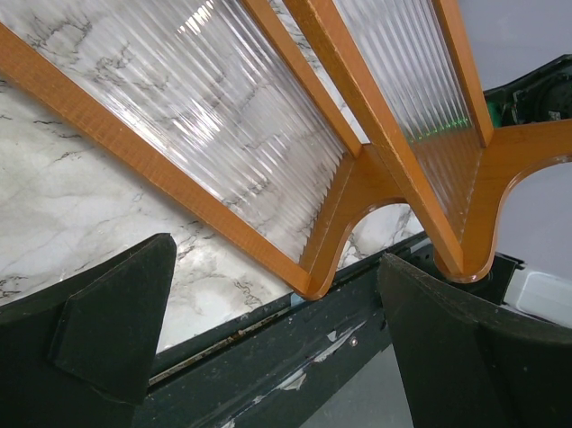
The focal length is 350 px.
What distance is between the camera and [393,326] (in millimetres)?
127

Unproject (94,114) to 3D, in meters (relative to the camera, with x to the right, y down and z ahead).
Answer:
(-0.108, -0.056, 0.198)

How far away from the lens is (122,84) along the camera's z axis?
9.16 inches

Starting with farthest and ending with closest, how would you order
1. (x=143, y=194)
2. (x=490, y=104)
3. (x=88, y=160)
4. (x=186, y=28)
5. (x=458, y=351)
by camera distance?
1. (x=490, y=104)
2. (x=186, y=28)
3. (x=143, y=194)
4. (x=88, y=160)
5. (x=458, y=351)

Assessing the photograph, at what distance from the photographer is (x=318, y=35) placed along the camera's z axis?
133mm

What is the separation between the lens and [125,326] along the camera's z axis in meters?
0.106

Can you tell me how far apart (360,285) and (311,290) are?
0.146m

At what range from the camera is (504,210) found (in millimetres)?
732

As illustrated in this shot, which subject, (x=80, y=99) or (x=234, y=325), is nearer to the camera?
(x=80, y=99)

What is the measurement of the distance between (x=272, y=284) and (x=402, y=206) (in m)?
0.294

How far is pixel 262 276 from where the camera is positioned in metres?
0.330

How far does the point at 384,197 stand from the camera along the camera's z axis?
1.140 feet

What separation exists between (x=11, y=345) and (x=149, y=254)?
68 mm

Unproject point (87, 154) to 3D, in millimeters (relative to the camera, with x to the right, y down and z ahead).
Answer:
(-123, -37, 218)

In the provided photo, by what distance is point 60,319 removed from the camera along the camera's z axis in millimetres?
79

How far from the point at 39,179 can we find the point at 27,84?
2.06 inches

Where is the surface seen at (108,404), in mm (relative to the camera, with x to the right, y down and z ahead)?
(-49, 52, 96)

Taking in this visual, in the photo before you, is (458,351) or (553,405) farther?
(458,351)

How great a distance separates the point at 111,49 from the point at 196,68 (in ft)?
0.210

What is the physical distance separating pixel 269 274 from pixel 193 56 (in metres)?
0.199

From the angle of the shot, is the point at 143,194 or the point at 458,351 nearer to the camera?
the point at 458,351

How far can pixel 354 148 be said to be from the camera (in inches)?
15.84

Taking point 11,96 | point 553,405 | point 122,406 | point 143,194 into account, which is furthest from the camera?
point 143,194
